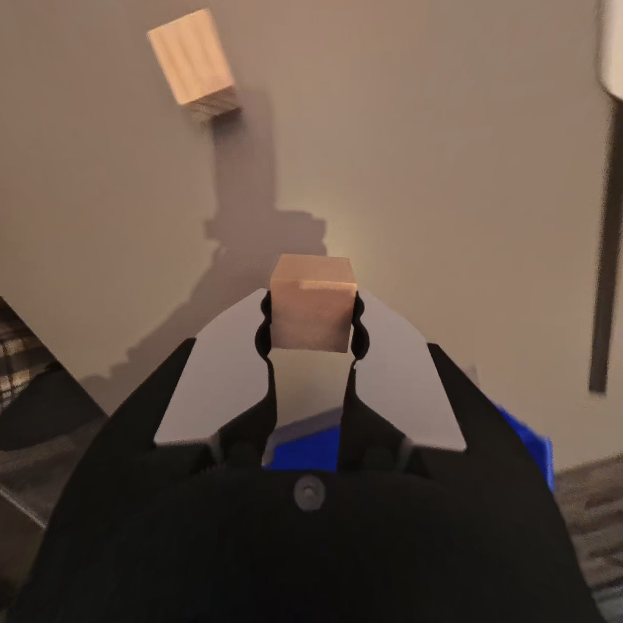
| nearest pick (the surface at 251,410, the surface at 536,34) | The surface at 251,410. |
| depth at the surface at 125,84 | 0.197 m. |
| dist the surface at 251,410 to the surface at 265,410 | 0.005 m. |
